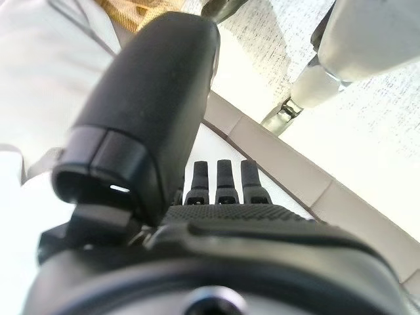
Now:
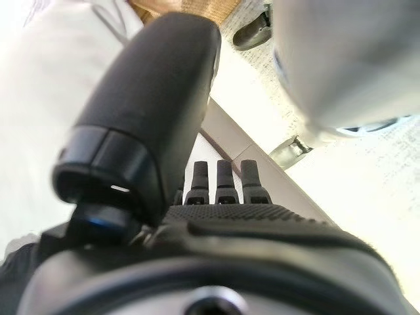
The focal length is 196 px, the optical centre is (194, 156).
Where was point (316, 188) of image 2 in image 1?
[308, 149]
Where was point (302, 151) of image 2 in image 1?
[291, 117]
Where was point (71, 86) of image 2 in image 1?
[43, 87]
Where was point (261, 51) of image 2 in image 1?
[232, 23]
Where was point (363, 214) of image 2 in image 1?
[355, 166]
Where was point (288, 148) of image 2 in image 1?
[276, 116]
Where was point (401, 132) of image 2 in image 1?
[379, 80]
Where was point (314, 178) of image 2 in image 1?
[304, 140]
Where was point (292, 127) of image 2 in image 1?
[276, 95]
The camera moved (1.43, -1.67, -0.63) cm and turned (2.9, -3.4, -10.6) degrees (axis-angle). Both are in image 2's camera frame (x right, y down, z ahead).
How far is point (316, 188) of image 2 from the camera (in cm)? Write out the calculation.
Match in image 1: (308, 149)
Lens distortion: small
Without the rotation = (308, 149) rotated by (-2.9, 3.4, 10.6) degrees = (323, 182)
Parallax in x = 323 - 316 = 7 px, too small to triangulate
Estimated depth ~ 55.3 cm
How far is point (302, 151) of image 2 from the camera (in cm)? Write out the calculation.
Match in image 1: (291, 117)
Lens distortion: small
Without the rotation = (291, 117) rotated by (-2.9, 3.4, 10.6) degrees = (310, 146)
Parallax in x = 310 - 302 = 8 px, too small to triangulate
Estimated depth ~ 54.2 cm
